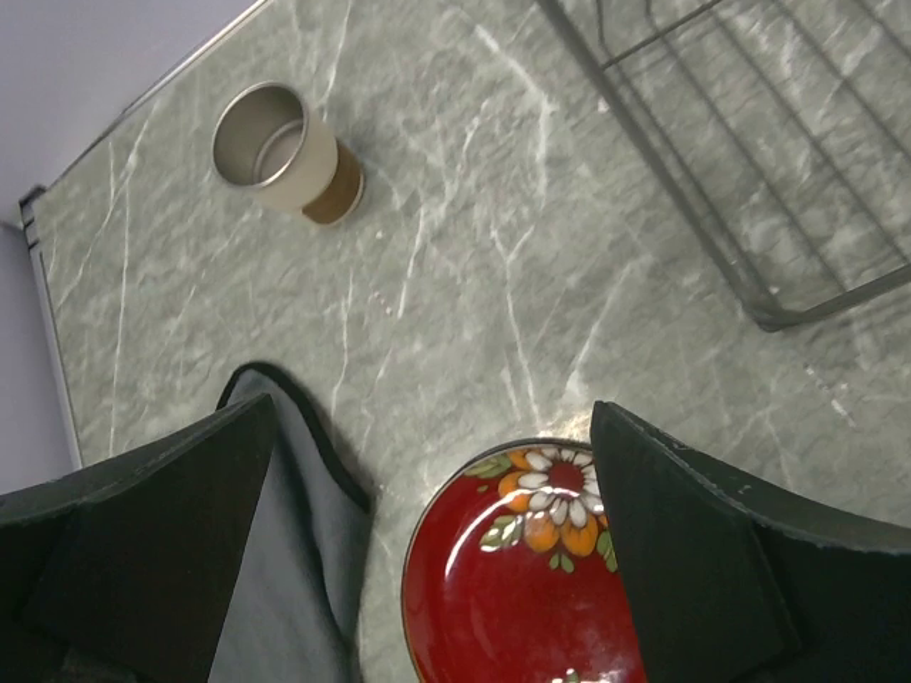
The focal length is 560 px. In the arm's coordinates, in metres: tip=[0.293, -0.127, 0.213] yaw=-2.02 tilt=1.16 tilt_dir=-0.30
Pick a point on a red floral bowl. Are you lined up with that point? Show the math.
Red floral bowl: pixel (514, 596)
Spot straight below the gripper: (544, 451)
Offset right in the image: about -0.021 m
Offset up in the image: about -0.074 m
Image right, in the arm's axes = (cos(yaw), sin(yaw)) = (cos(-2.02), sin(-2.02)) = (-0.434, -0.901)
Image up, in the arm's axes = (-sin(yaw), cos(yaw)) = (0.901, -0.434)
Move = offset right * image right + offset up * image up = -0.021 * (-0.434, -0.901) + (-0.074) * (0.901, -0.434) = (-0.058, 0.051) m
Target = tip + move = (0.293, -0.127) + (-0.058, 0.051) = (0.235, -0.076) m
Distance to move = sqrt((-0.058)^2 + 0.051^2) = 0.077 m
Lined up (within 0.02 m)? 0.077 >= 0.02, so no
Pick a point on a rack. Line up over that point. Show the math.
Rack: pixel (763, 107)
Spot straight below the gripper: (544, 451)
Offset right in the image: about 0.132 m
Offset up in the image: about 0.203 m
Image right, in the arm's axes = (cos(yaw), sin(yaw)) = (cos(-2.02), sin(-2.02)) = (-0.434, -0.901)
Image up, in the arm's axes = (-sin(yaw), cos(yaw)) = (0.901, -0.434)
Move = offset right * image right + offset up * image up = 0.132 * (-0.434, -0.901) + 0.203 * (0.901, -0.434) = (0.126, -0.207) m
Target = tip + move = (0.293, -0.127) + (0.126, -0.207) = (0.419, -0.334) m
Distance to move = sqrt(0.126^2 + (-0.207)^2) = 0.242 m
Already lined up (within 0.02 m)? 0.242 >= 0.02, so no
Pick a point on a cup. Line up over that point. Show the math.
Cup: pixel (308, 188)
Spot straight below the gripper: (544, 451)
Offset right in the image: about -0.150 m
Offset up in the image: about 0.174 m
Image right, in the arm's axes = (cos(yaw), sin(yaw)) = (cos(-2.02), sin(-2.02)) = (-0.434, -0.901)
Image up, in the arm's axes = (-sin(yaw), cos(yaw)) = (0.901, -0.434)
Move = offset right * image right + offset up * image up = -0.150 * (-0.434, -0.901) + 0.174 * (0.901, -0.434) = (0.222, 0.060) m
Target = tip + move = (0.293, -0.127) + (0.222, 0.060) = (0.515, -0.067) m
Distance to move = sqrt(0.222^2 + 0.060^2) = 0.230 m
Already lined up (within 0.02 m)? 0.230 >= 0.02, so no
